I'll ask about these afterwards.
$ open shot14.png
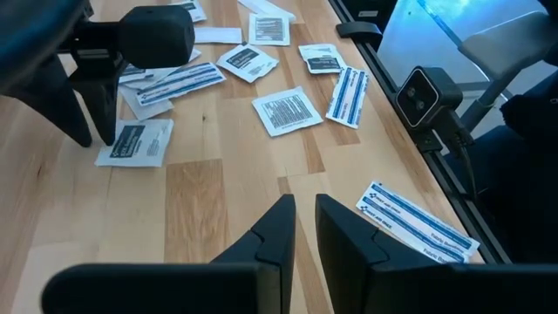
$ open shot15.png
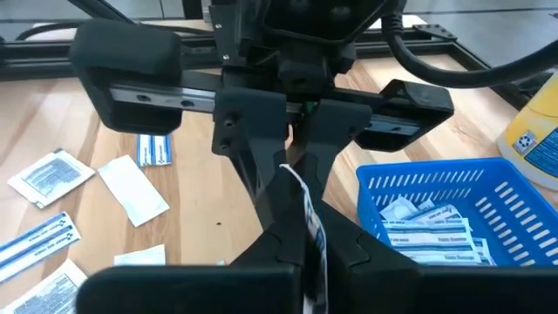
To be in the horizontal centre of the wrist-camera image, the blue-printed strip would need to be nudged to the right.
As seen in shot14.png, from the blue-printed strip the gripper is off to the left.
